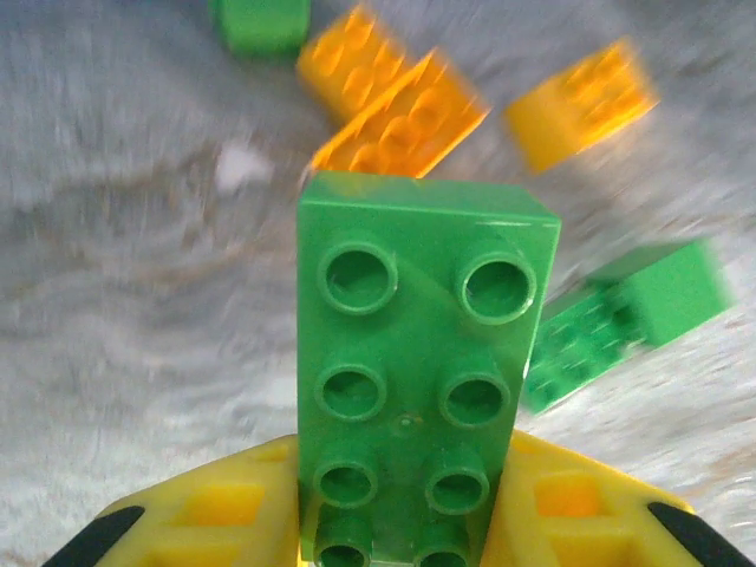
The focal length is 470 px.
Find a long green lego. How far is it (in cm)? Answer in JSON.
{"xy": [423, 274], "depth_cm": 5.4}
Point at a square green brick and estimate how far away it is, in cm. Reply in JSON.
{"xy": [667, 284], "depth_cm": 17.9}
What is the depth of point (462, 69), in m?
0.20
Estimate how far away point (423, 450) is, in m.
0.07
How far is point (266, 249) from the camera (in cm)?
18.6
